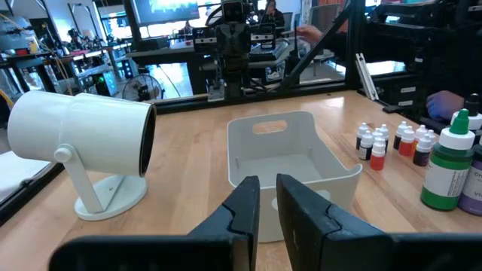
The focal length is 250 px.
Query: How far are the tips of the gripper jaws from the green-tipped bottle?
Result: About 253 millimeters
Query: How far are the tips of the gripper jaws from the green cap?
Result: About 253 millimeters
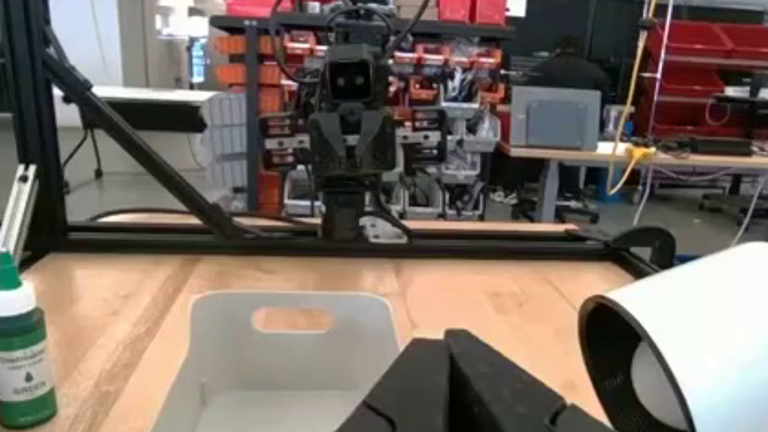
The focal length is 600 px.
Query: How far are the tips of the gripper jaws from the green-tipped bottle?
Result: About 359 millimeters
